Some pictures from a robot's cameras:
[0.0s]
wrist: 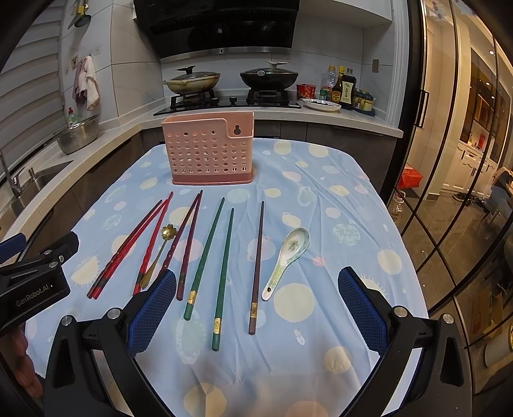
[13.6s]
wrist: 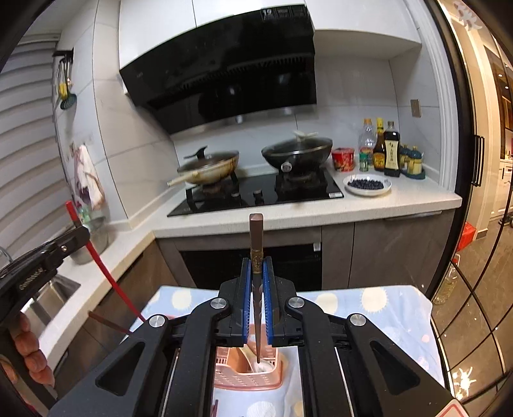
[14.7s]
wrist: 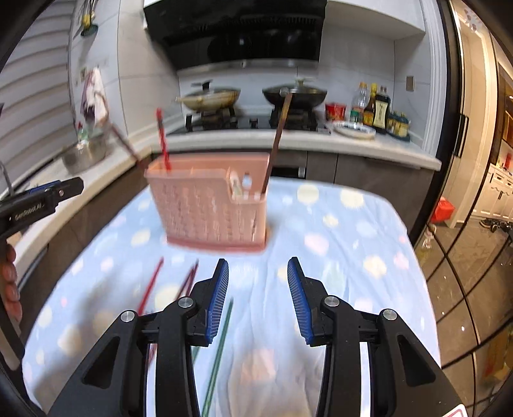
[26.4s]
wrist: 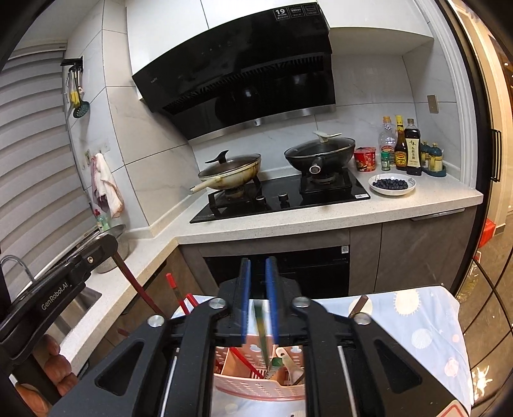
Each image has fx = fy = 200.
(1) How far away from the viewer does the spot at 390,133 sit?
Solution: Approx. 83.7 cm.
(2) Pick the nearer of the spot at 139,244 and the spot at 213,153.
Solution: The spot at 139,244.
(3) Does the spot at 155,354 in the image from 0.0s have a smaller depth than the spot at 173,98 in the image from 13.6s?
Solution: Yes.
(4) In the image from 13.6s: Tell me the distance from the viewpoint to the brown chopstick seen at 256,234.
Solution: Approx. 10.6 cm.
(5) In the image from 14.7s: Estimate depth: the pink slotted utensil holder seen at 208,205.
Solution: Approx. 27.7 cm.
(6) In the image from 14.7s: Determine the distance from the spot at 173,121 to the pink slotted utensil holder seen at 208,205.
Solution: Approx. 116.3 cm.
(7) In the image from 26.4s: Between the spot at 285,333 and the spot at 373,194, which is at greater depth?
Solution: The spot at 373,194.
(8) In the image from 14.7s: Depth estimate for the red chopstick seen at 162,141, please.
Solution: Approx. 29.8 cm.
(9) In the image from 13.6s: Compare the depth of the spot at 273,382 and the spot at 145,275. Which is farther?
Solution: The spot at 145,275.
